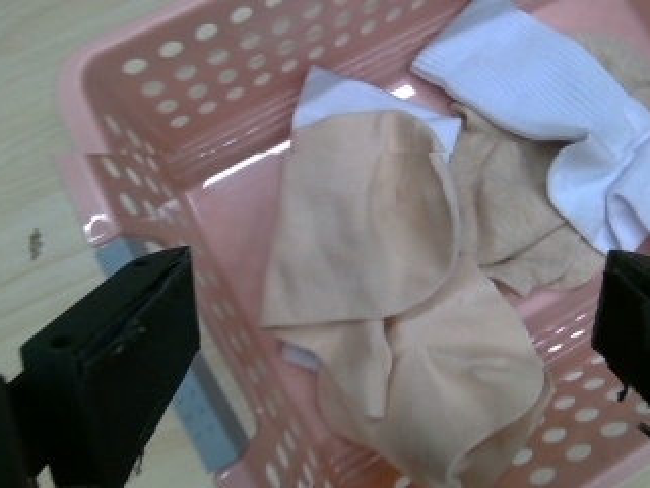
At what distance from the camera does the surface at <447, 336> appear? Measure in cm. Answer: I'd estimate 18.1 centimetres.
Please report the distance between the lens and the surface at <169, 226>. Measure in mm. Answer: It's roughly 186 millimetres from the lens.
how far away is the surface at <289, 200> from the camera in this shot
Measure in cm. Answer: 19.9 centimetres or so.
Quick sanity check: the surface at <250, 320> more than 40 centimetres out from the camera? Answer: No.
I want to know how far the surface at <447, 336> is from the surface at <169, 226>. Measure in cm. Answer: They're about 12.4 centimetres apart.
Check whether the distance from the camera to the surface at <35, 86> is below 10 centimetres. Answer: No.
